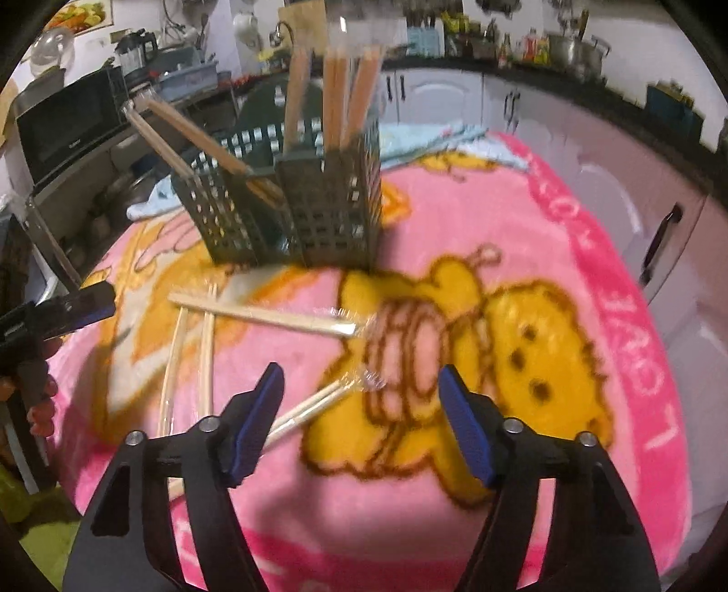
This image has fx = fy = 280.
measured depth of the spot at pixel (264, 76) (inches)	40.6
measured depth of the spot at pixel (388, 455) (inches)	5.4
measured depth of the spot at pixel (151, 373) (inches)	7.3
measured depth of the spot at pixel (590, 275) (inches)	7.9
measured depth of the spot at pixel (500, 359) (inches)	6.6
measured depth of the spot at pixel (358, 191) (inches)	7.1
